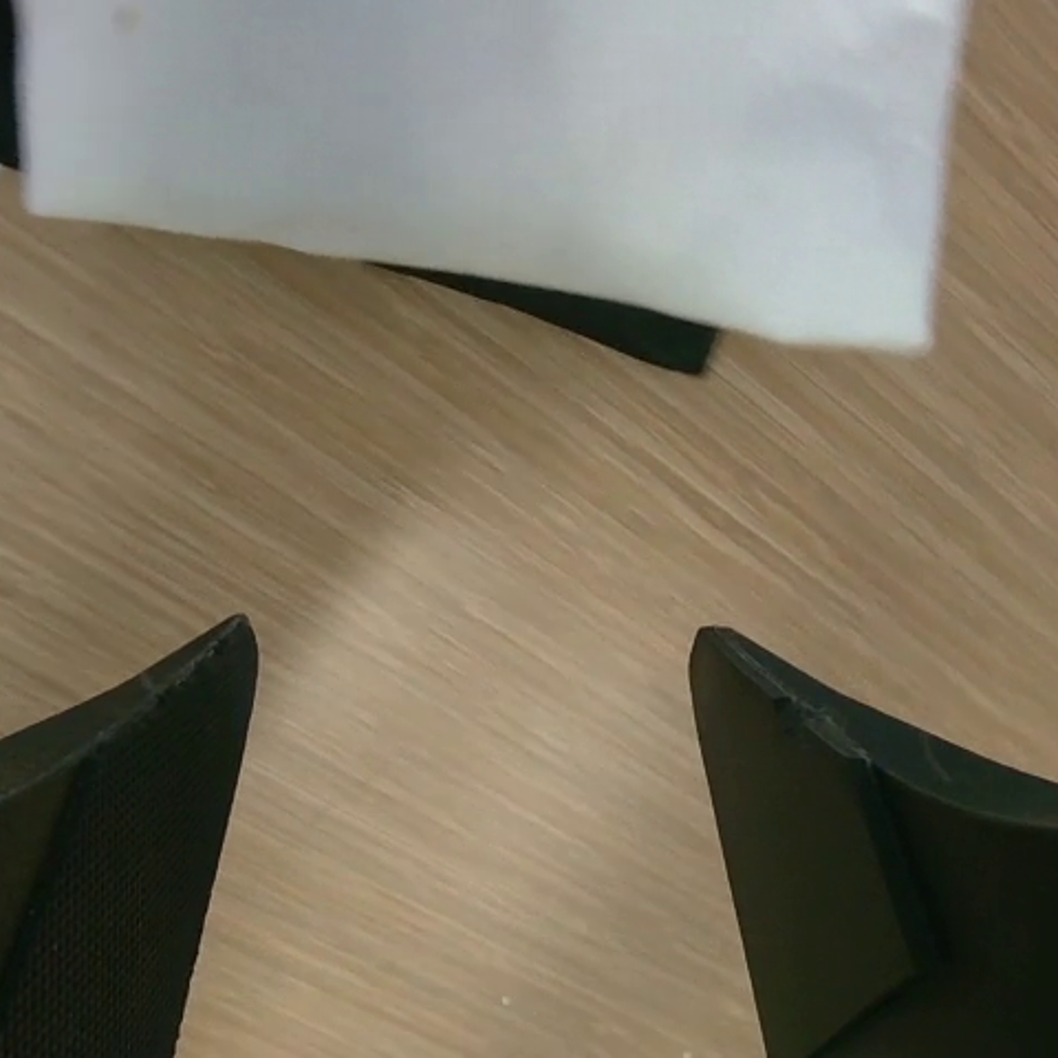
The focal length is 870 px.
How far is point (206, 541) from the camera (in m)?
0.263
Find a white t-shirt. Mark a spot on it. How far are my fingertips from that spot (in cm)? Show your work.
Where the fingertips would meet: at (480, 640), depth ~ 14.9 cm
White t-shirt: at (499, 155), depth ~ 19.4 cm
Forward = object depth - fingertip depth = 19.4 - 14.9 = 4.5 cm
Right of the fingertips ~ 0.3 cm
Down from the fingertips ~ -10.4 cm
Distance = sqrt(forward**2 + right**2 + down**2) = sqrt(4.5**2 + 0.3**2 + (-10.4)**2) = 11.3 cm
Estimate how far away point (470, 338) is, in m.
0.260
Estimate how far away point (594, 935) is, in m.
0.318
